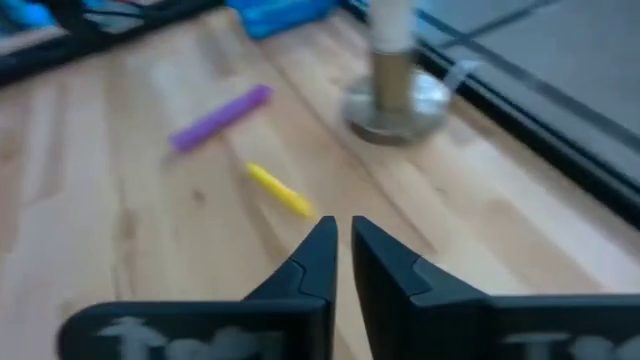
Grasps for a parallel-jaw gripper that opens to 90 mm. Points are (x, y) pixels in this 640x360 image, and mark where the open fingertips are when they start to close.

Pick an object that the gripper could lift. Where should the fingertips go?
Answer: [[263, 203], [290, 179]]

